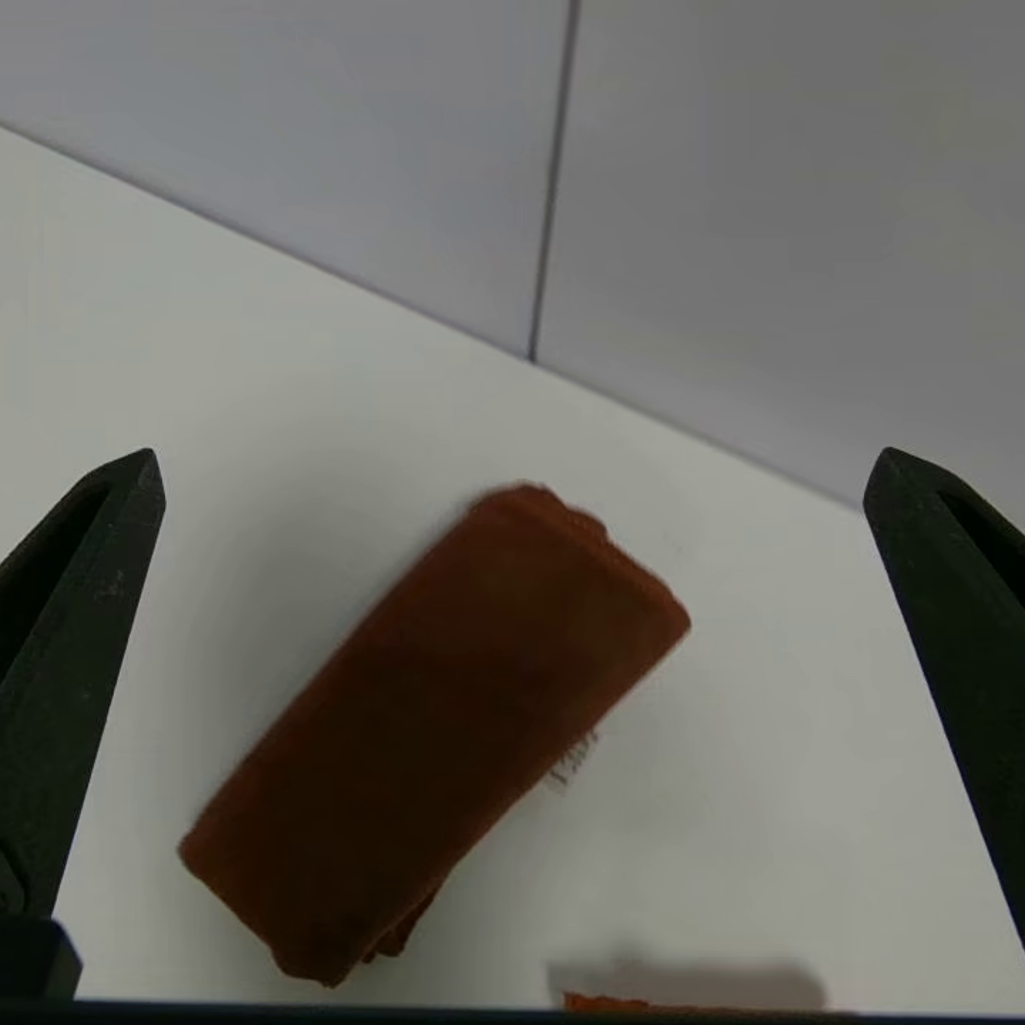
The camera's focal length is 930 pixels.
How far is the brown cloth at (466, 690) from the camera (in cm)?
34.0
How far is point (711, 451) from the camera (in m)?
0.436
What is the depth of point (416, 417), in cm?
44.8
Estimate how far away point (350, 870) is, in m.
0.316
